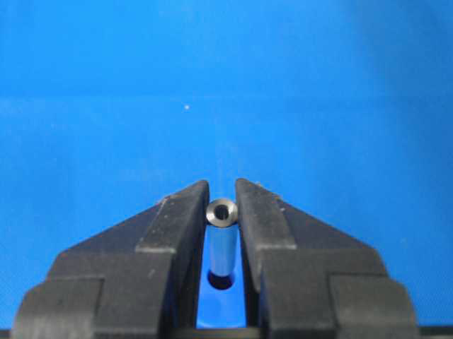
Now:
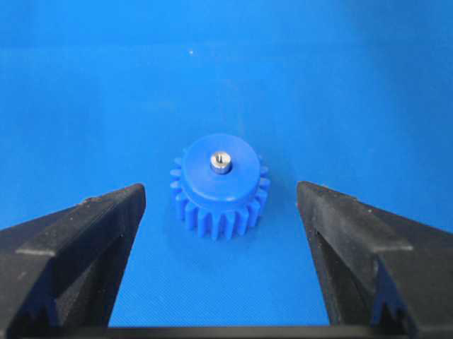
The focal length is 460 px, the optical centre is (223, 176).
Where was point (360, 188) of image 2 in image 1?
hidden
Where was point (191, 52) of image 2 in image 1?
[186, 107]
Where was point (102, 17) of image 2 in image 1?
[80, 58]
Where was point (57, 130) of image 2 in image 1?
[17, 208]
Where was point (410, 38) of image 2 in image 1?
[445, 92]
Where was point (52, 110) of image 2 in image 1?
[11, 181]
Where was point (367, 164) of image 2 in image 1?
[399, 258]
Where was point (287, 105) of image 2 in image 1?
[300, 177]
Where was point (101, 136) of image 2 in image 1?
[71, 217]
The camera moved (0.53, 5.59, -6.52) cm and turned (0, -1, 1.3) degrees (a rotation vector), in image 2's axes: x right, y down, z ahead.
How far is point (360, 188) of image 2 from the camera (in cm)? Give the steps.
Same point in image 1: hidden, so can't triangulate
Estimated depth: about 33.1 cm
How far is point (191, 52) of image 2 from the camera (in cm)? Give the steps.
Same point in image 1: (186, 107)
Lens distortion: small
Corrected for the turn = (186, 107) rotated by (0, 1, -1.3) degrees = (193, 108)
Parallax in y = 108 - 52 = 56 px
Pixels from centre = 108 - 176 = -68 px
Depth = (focal length * move down - pixels from centre * move ahead) / parallax = (460 * 5.59 - (-68) * (-6.52)) / 56 = (2571.4 - 443.36) / 56 = 2128.04 / 56 = 38.0 cm
